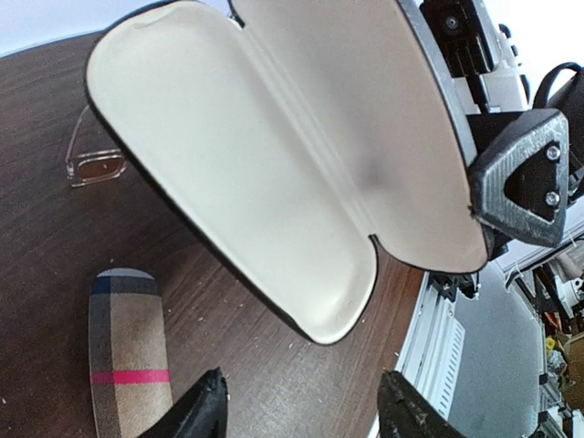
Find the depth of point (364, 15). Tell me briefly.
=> Estimated at 7.4 centimeters.
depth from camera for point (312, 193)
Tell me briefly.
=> It's roughly 13.1 centimeters from the lens.
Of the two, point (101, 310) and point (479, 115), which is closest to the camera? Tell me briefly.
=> Point (479, 115), it seems.
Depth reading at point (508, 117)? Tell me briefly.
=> That's 12.4 centimeters.
